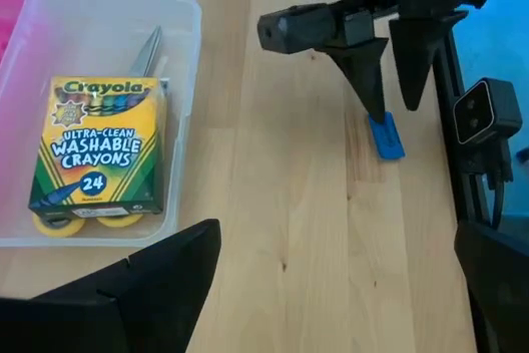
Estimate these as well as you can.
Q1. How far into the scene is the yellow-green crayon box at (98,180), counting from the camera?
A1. It's about 20.6 cm away.

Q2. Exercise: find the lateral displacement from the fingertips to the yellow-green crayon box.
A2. It comes to 14.4 cm to the left.

